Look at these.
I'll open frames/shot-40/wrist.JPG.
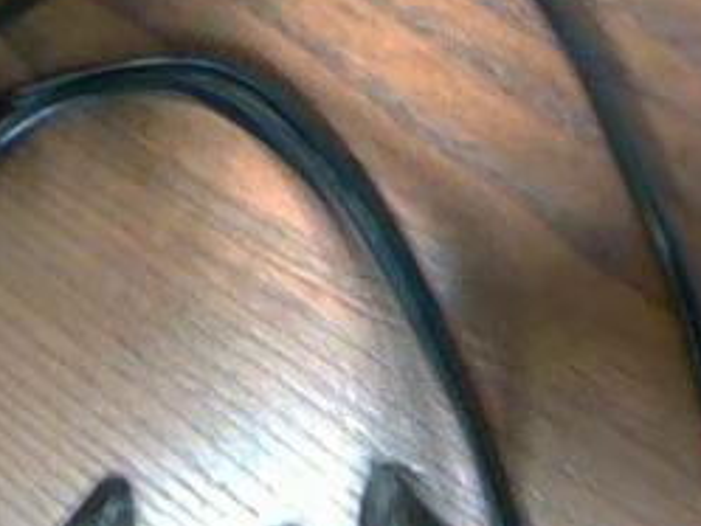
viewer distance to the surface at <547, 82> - 15.7 centimeters.
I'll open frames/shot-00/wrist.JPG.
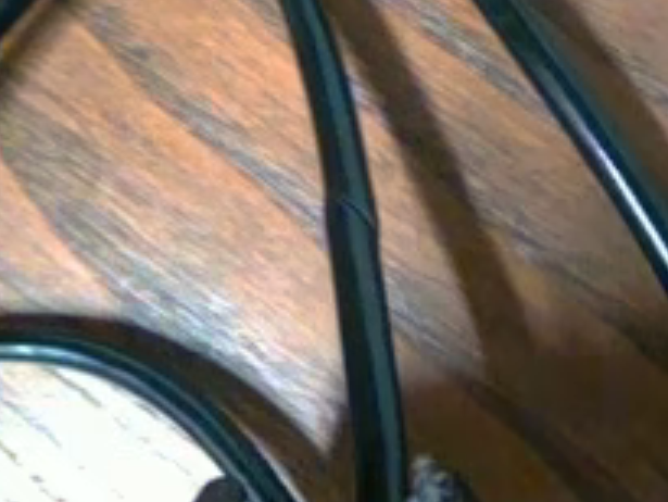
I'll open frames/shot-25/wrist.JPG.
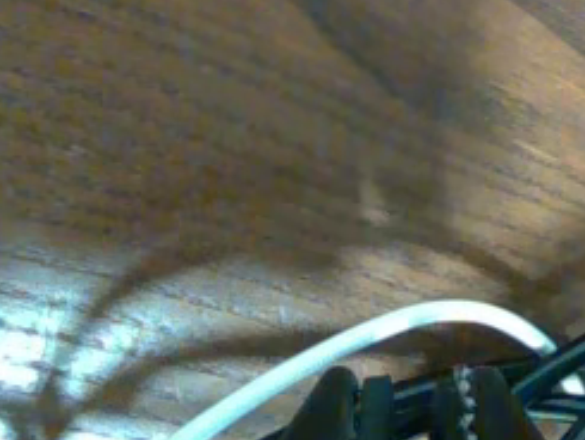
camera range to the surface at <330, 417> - 8.1 centimeters.
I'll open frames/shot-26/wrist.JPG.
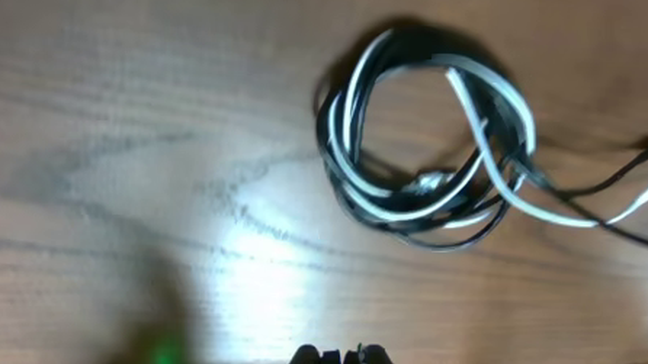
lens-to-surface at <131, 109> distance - 23.7 centimeters.
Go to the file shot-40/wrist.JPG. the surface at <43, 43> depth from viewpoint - 17.7 centimeters.
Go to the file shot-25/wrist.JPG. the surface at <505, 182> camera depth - 11.7 centimeters.
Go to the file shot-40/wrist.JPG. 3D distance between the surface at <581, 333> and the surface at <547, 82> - 4.2 centimeters.
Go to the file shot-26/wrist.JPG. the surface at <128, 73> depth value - 23.0 centimeters.
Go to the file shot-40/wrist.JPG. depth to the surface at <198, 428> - 16.4 centimeters.
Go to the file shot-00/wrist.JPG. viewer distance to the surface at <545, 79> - 10.8 centimeters.
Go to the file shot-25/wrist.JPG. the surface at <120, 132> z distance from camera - 9.9 centimeters.
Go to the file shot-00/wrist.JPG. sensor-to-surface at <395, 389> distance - 10.3 centimeters.
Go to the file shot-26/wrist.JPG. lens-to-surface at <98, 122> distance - 23.7 centimeters.
